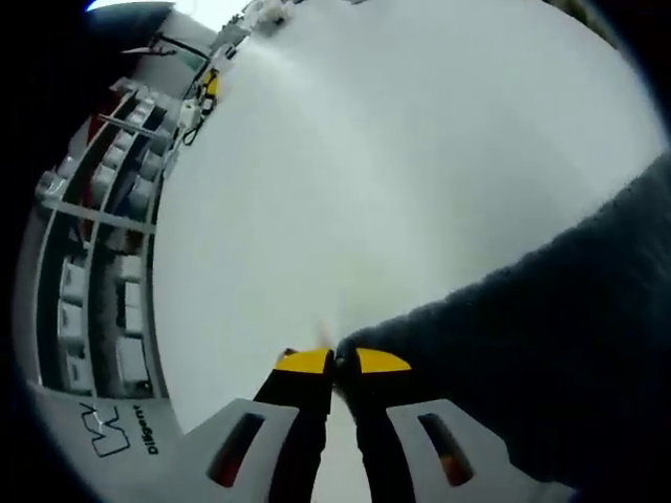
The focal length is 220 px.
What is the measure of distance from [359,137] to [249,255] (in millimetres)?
146

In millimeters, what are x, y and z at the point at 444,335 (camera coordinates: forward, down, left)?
(96, 42, -52)

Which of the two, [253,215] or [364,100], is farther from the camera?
[253,215]

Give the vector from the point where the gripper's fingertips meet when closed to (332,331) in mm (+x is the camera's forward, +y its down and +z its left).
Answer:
(14, 2, 2)

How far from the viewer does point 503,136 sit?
0.302 ft

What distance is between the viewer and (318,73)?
0.204 m

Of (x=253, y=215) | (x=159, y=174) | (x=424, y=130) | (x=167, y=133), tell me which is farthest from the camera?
(x=167, y=133)

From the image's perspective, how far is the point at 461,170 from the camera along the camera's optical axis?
4.21 inches

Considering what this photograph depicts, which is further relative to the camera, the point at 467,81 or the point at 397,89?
the point at 397,89

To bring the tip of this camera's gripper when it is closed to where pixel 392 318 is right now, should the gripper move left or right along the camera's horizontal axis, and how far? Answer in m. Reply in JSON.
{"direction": "right", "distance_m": 0.032}

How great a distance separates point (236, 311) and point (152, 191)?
2576 mm

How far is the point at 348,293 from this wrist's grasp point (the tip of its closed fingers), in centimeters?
2.8

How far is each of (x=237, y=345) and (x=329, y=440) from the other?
13.3cm

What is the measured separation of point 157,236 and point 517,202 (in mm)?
948

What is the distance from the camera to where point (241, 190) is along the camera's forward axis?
0.239m

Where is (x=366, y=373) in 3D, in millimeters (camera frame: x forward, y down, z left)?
(80, 50, -11)

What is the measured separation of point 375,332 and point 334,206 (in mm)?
88

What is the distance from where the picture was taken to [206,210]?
30.3cm

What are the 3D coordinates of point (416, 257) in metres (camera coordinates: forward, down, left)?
(0.116, 0.004, -0.042)

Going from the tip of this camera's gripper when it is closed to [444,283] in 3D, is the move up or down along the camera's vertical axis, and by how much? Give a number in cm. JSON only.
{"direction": "up", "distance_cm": 3.4}

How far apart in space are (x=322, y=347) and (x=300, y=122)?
0.207m

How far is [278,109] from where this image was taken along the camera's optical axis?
23.2 cm

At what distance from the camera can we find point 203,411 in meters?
0.256

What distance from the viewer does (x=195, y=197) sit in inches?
14.00

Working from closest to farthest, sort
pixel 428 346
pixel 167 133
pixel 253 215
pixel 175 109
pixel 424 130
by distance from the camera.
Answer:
pixel 428 346
pixel 424 130
pixel 253 215
pixel 167 133
pixel 175 109

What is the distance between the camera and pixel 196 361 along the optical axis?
270mm

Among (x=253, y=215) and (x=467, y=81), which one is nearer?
(x=467, y=81)
